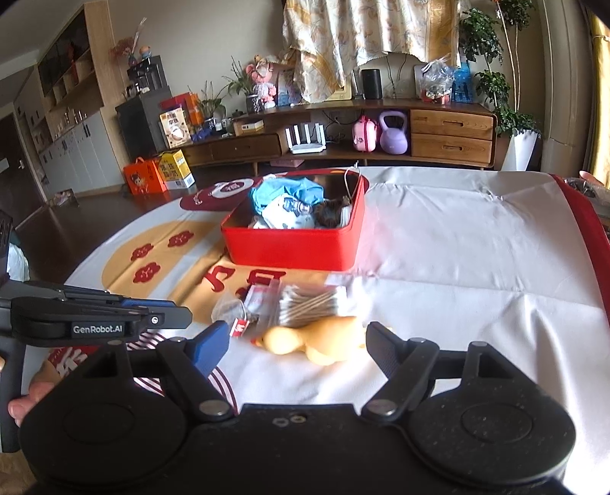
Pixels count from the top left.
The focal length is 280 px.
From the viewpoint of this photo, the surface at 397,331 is 26.8 centimetres away.
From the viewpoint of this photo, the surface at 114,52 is 170.5 centimetres away.
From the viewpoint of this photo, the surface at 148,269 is 43.7 centimetres away.
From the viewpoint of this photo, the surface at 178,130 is 200.0 centimetres away.
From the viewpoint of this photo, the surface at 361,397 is 22.0 centimetres away.
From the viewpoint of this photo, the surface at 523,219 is 36.8 centimetres away.
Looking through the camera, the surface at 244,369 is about 26.3 centimetres away.
